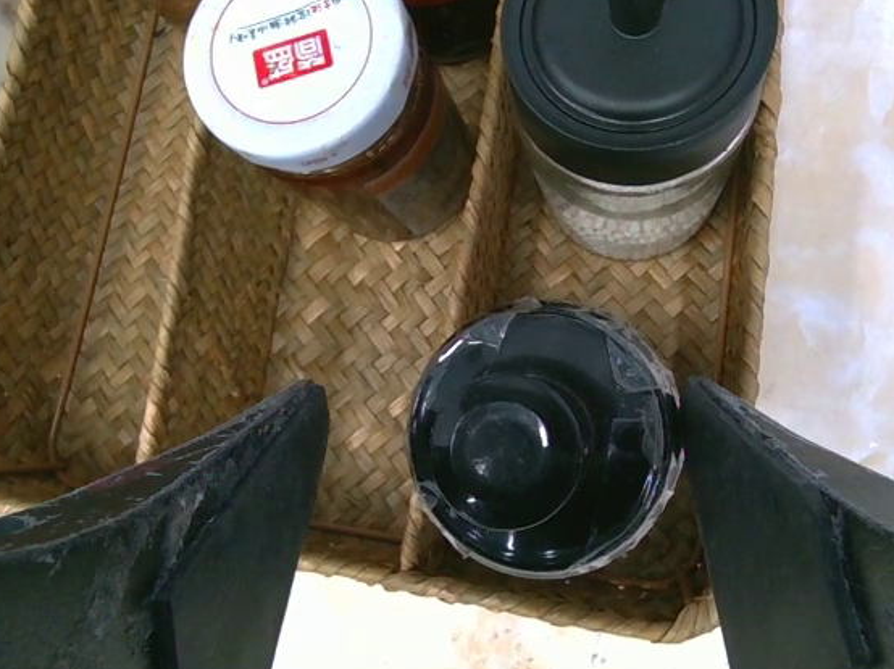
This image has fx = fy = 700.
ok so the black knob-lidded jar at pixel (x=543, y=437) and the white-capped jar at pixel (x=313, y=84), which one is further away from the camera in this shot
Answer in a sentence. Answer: Between the black knob-lidded jar at pixel (x=543, y=437) and the white-capped jar at pixel (x=313, y=84), the object deeper in the scene is the white-capped jar.
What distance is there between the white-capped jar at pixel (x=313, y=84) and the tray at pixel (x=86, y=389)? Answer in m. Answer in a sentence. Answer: Going straight from the white-capped jar at pixel (x=313, y=84) to the tray at pixel (x=86, y=389) covers 0.178 metres.
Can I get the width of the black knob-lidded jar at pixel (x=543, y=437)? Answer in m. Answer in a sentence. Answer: The black knob-lidded jar at pixel (x=543, y=437) is roughly 0.055 metres across.
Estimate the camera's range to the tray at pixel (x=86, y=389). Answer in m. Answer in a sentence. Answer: The z-distance from the camera to the tray at pixel (x=86, y=389) is 0.273 metres.
